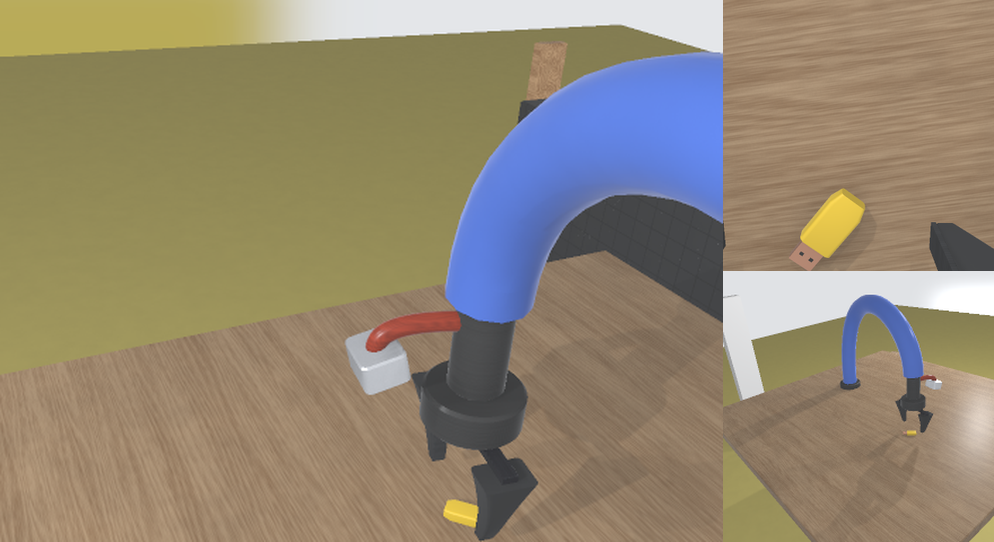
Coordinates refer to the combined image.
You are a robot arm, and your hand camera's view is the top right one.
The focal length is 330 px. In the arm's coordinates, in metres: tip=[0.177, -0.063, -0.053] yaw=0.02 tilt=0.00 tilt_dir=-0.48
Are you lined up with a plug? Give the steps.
Plug: at (828, 228)
Going straight down, the gripper lands at: (830, 212)
Gap right in the image ≈ -0.001 m
Gap up in the image ≈ -0.009 m
Image right, in the arm's axes = (cos(yaw), sin(yaw)) = (cos(0.02), sin(0.02)) = (1.000, 0.020)
Image up, in the arm's axes = (-sin(yaw), cos(yaw)) = (-0.020, 1.000)
Move = gap right · image right + gap up · image up = -0.001 · (1.000, 0.020) + (-0.009) · (-0.020, 1.000) = (-0.001, -0.009) m
Target = tip + move = (0.177, -0.063) + (-0.001, -0.009) = (0.176, -0.072) m
Length of the move = √((-0.001)² + (-0.009)²) = 0.009 m
Lined up (within 0.02 m)? 0.009 < 0.02, so yes
